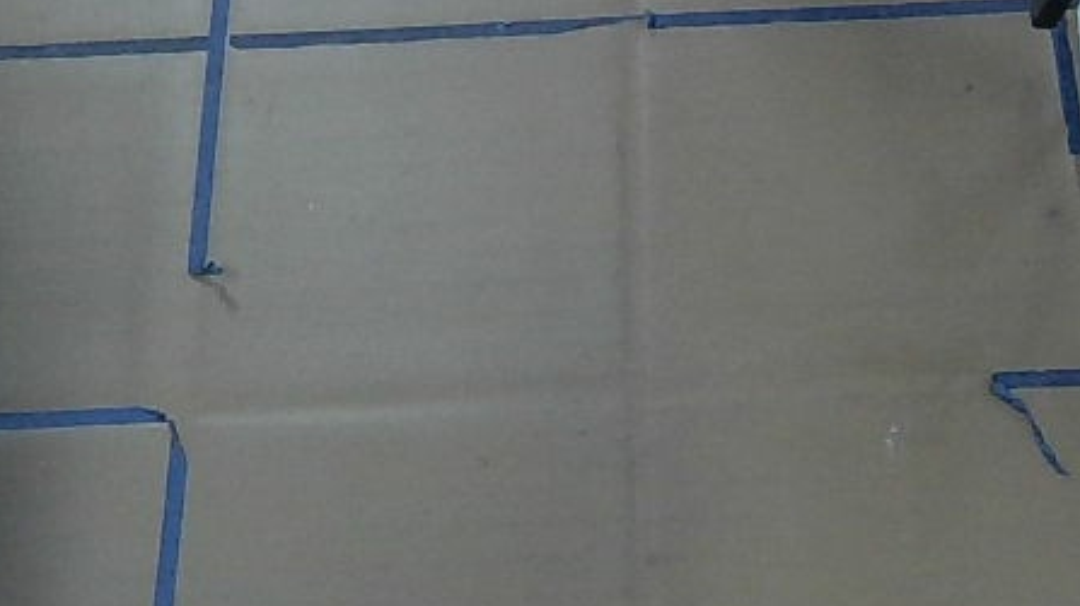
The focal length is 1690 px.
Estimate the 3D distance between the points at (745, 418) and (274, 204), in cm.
29.3
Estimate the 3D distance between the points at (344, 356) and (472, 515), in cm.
11.8
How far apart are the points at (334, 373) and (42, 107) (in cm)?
25.6
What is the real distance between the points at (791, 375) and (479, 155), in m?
0.220
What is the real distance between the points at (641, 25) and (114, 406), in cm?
37.0
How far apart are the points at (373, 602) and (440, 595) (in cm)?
3.4
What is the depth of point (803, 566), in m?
0.842
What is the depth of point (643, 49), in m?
0.979
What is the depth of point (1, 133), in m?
0.983
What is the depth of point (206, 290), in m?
0.928
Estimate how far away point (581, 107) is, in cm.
96.2
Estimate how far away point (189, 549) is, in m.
0.861
